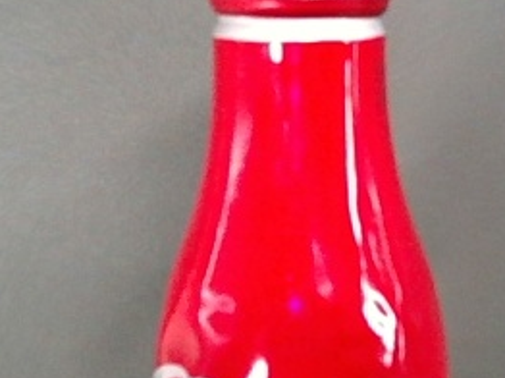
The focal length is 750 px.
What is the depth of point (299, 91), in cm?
10.4
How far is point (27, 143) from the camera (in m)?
0.233
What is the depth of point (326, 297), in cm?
10.5
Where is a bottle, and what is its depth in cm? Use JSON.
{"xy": [301, 377], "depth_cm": 10.4}
